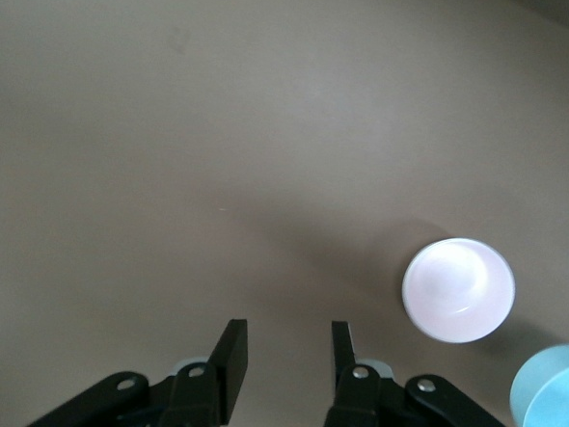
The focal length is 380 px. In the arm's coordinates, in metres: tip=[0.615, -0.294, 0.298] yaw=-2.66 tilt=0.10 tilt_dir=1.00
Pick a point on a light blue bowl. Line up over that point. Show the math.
Light blue bowl: at (564, 387)
Going straight down, the gripper lands at: (324, 215)
Error right in the image ≈ 0.269 m
Error up in the image ≈ -0.185 m
Image right, in the arm's axes = (cos(yaw), sin(yaw)) = (cos(-2.66), sin(-2.66)) = (-0.886, -0.463)
Image up, in the arm's axes = (-sin(yaw), cos(yaw)) = (0.463, -0.886)
Move = error right × image right + error up × image up = 0.269 × (-0.886, -0.463) + (-0.185) × (0.463, -0.886) = (-0.324, 0.039) m
Target = tip + move = (0.615, -0.294) + (-0.324, 0.039) = (0.291, -0.255) m
Length of the move = √((-0.324)² + 0.039²) = 0.326 m
Lined up already (within 0.02 m)? 0.326 ≥ 0.02, so no
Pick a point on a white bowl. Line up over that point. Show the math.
White bowl: at (459, 281)
Going straight down, the gripper lands at: (324, 215)
Error right in the image ≈ 0.165 m
Error up in the image ≈ -0.079 m
Image right, in the arm's axes = (cos(yaw), sin(yaw)) = (cos(-2.66), sin(-2.66)) = (-0.886, -0.463)
Image up, in the arm's axes = (-sin(yaw), cos(yaw)) = (0.463, -0.886)
Move = error right × image right + error up × image up = 0.165 × (-0.886, -0.463) + (-0.079) × (0.463, -0.886) = (-0.183, -0.006) m
Target = tip + move = (0.615, -0.294) + (-0.183, -0.006) = (0.432, -0.300) m
Length of the move = √((-0.183)² + (-0.006)²) = 0.183 m
Lined up already (within 0.02 m)? 0.183 ≥ 0.02, so no
